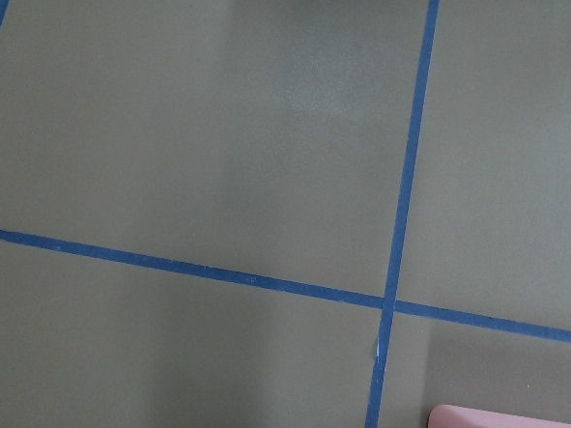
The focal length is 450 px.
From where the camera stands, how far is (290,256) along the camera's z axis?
1.273 ft

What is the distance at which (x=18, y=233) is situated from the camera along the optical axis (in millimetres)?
390

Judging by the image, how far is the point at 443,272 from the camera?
0.386 metres

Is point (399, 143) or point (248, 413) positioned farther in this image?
point (399, 143)

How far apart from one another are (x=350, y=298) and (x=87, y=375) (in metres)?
0.228

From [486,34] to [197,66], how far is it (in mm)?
275

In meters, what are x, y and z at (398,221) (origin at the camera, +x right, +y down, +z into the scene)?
(0.100, 0.007, 0.393)

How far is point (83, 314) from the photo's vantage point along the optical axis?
0.379 meters

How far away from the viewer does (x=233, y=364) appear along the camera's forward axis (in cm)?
37.3

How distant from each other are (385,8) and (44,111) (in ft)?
1.084

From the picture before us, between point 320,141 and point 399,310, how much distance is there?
16.5cm

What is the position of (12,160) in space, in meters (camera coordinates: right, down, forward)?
(-0.242, -0.047, 0.401)

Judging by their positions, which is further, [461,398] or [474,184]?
[474,184]

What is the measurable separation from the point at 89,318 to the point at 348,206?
9.47 inches

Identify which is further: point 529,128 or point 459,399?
point 529,128

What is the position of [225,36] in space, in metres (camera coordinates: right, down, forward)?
(-0.056, -0.166, 0.420)

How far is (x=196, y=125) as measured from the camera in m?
0.406

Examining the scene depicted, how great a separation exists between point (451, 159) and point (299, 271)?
171 mm

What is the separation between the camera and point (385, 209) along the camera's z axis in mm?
395

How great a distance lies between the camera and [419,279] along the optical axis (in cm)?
38.5

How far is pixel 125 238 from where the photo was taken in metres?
0.390
